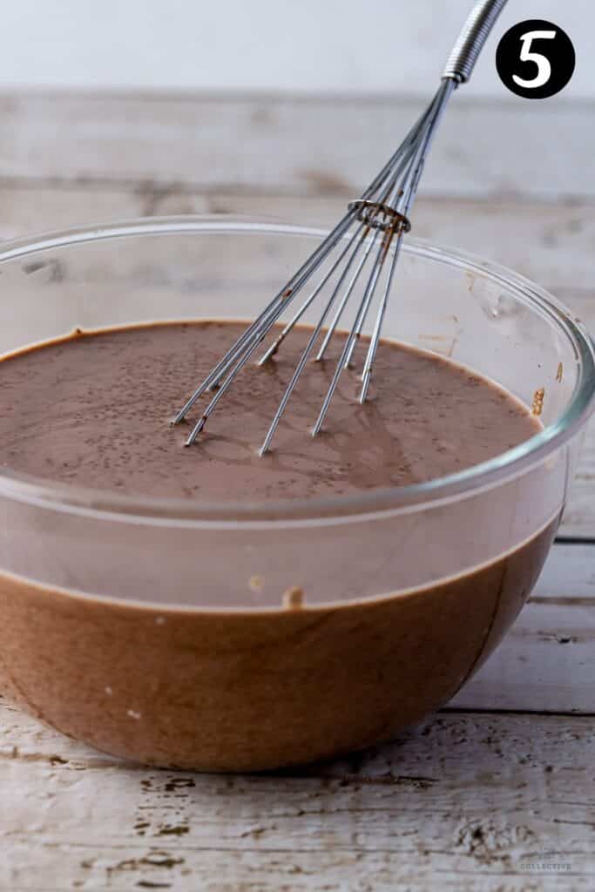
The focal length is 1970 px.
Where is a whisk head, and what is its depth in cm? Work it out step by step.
Location: (338, 283)
Opposite edges: (191, 443), (453, 82)
Span in the image = √((453 − 191)² + (443 − 82)²) = 446 px
Real span ≈ 14.5 cm
Depth = focal length × real span ÷ span in the image = 1970 × 14.5 ÷ 446 = 64.0 cm
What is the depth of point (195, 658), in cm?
56.0
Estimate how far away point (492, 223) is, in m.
0.958
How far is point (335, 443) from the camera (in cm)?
62.0
